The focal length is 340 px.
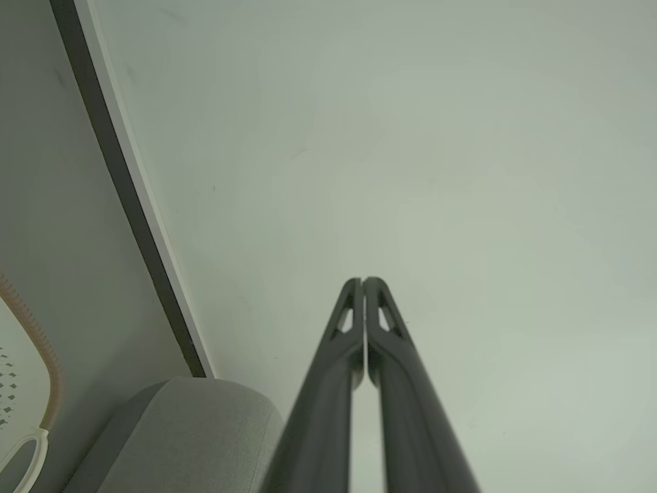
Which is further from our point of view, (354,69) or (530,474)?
(530,474)

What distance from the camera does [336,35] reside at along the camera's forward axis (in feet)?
1.715

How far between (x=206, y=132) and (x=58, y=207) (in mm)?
271

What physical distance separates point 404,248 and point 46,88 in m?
0.671

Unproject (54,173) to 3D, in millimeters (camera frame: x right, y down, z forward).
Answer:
(-444, -118, 568)

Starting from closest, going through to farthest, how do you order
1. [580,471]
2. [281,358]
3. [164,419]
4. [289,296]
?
[164,419]
[289,296]
[281,358]
[580,471]

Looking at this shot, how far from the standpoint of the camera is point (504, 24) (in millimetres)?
485

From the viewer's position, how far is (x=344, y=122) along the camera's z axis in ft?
1.926

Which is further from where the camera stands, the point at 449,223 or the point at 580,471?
the point at 580,471

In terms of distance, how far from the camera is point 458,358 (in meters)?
0.846

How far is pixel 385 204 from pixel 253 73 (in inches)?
12.62

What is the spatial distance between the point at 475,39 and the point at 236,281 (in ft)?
2.164

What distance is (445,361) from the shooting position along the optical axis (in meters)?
0.856

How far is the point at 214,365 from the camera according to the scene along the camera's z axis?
0.961m

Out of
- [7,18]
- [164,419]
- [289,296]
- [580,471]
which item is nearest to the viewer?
[7,18]

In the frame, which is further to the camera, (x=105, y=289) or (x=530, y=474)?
(x=530, y=474)

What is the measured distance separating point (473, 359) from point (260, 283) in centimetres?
58.4

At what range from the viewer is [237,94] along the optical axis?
585 mm

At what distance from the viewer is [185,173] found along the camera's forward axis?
66.9 cm

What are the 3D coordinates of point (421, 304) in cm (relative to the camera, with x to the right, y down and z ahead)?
(22.0, 13.7, 76.9)

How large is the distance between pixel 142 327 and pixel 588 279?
39.79 inches

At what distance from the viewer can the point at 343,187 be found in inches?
25.42

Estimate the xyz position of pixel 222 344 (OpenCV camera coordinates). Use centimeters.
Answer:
(-28.2, 26.3, 90.9)
